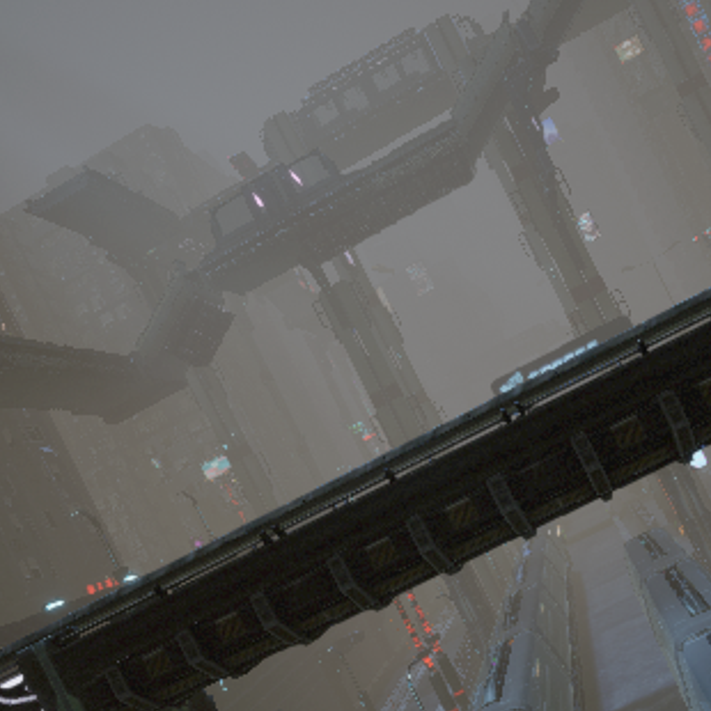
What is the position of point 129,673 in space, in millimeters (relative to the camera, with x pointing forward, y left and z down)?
(11553, 3476, 5030)

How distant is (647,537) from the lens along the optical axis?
2969cm

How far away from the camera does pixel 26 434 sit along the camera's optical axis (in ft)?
171

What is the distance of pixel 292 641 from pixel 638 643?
1234 inches

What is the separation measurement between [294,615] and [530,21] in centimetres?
4250

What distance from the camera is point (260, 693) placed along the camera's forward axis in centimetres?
4065

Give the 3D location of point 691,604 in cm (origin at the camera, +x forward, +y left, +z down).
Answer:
(1876, -951, 703)

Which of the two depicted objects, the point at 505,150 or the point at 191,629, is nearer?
the point at 191,629

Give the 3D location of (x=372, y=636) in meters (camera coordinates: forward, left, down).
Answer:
(59.57, -1.51, 23.86)

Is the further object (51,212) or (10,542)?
(51,212)

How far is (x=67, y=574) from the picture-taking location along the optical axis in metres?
50.0

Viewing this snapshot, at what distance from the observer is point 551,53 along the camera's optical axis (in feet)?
146

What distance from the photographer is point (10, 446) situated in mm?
52452

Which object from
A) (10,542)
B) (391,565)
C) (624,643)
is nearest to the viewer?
(391,565)

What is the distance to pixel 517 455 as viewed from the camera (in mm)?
10314

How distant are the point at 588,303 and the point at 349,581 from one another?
1635 inches

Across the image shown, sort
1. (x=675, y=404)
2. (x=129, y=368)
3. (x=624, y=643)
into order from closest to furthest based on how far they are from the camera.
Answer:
(x=675, y=404) < (x=624, y=643) < (x=129, y=368)

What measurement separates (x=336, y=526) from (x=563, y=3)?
44.3m

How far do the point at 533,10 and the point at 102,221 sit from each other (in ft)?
117

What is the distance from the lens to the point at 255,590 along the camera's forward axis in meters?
11.6

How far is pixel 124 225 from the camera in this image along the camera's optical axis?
6504 cm

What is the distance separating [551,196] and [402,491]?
3946 centimetres

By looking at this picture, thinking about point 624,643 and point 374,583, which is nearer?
point 374,583
